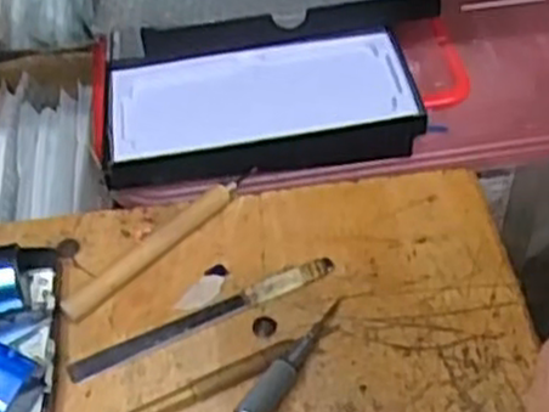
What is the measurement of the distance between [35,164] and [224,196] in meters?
0.217

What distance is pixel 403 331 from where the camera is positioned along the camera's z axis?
393 millimetres

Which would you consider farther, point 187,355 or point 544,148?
point 544,148

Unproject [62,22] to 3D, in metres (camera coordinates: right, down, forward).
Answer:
(-0.162, -0.140, 0.687)

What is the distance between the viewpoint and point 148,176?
0.483 metres

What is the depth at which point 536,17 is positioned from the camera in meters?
0.587

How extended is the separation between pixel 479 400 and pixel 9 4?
1.688 ft

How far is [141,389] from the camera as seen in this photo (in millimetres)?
380

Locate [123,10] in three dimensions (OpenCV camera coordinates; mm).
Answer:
(-90, -116, 534)

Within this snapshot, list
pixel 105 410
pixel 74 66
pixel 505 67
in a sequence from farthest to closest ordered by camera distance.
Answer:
1. pixel 74 66
2. pixel 505 67
3. pixel 105 410

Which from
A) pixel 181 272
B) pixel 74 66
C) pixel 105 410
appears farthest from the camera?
pixel 74 66

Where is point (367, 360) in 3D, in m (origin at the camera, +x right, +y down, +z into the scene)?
(0.040, 0.067, 0.384)

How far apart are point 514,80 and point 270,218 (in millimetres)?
197

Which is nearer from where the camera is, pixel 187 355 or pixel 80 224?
pixel 187 355

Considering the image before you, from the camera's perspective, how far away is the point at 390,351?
38.7 cm

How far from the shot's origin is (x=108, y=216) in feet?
1.463

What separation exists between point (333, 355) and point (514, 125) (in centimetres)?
20.3

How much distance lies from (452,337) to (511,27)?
271 mm

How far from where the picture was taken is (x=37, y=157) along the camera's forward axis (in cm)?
61.3

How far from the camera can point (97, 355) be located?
1.280ft

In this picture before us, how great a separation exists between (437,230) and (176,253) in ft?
0.413

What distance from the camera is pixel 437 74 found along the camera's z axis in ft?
1.779

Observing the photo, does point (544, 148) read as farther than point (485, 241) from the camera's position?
Yes
